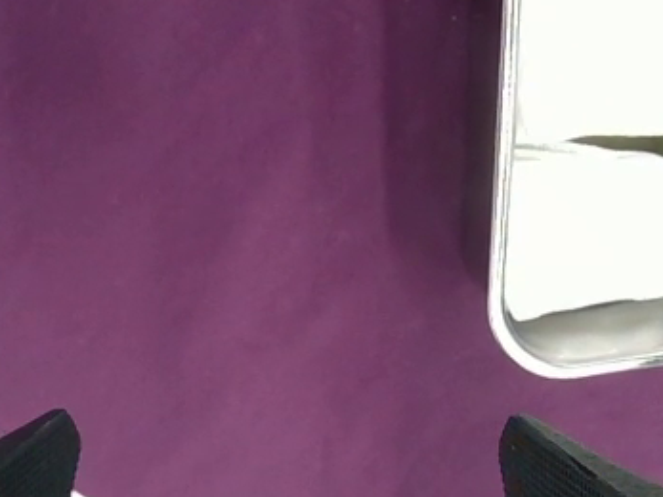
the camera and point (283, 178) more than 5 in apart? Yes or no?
Yes
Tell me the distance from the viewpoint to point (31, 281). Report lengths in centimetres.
About 23.7 cm.
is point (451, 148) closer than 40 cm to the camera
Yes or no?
Yes
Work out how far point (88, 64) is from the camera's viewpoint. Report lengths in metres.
I'd estimate 0.217 m.
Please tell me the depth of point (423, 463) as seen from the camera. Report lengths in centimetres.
Roughly 28.9 cm from the viewpoint.
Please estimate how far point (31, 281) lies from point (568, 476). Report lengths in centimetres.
Somewhere around 18.3 cm.
